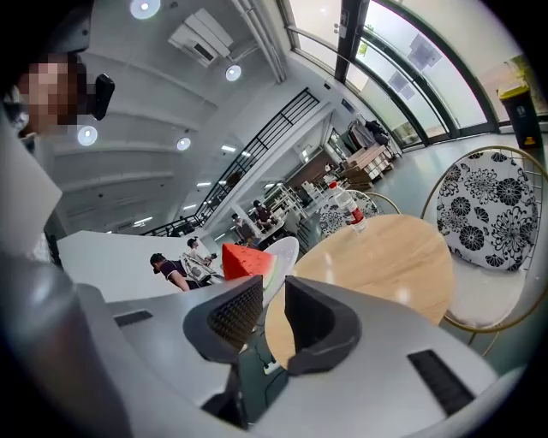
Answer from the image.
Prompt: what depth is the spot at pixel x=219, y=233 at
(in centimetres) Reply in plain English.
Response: The camera is separated from the spot at pixel x=219, y=233 by 590cm.

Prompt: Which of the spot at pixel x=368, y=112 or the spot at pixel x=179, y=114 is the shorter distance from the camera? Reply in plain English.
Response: In the depth comparison of the spot at pixel x=368, y=112 and the spot at pixel x=179, y=114, the closer one is the spot at pixel x=368, y=112.

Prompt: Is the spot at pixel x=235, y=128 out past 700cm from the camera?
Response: no

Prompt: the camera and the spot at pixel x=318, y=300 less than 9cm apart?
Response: yes

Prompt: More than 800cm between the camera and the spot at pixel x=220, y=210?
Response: no

